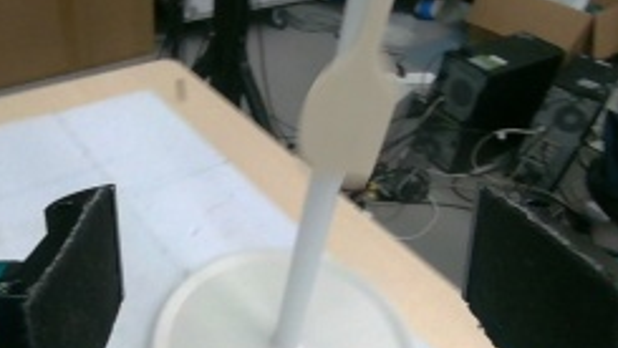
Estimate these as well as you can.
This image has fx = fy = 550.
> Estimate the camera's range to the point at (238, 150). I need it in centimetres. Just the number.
66.8
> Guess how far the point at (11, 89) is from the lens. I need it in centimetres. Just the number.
187.0
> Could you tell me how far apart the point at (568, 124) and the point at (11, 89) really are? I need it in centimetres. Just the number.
181.6
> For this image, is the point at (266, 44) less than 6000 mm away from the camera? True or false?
True.
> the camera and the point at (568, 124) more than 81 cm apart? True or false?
True.
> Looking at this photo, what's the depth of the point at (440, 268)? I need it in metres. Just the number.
1.510
